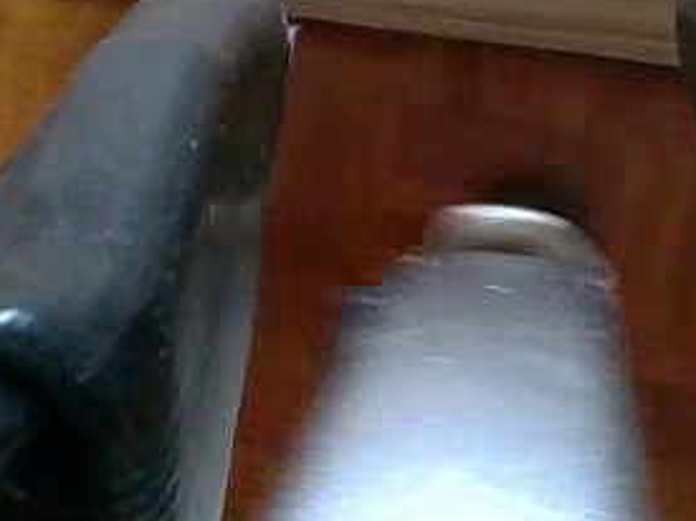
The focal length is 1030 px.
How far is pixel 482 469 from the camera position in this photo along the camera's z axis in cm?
14.4

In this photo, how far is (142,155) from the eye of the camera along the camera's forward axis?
64 mm

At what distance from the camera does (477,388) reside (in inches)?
6.29

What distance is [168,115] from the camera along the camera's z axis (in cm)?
6.7

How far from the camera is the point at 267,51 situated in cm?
8.7

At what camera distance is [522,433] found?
0.489 feet
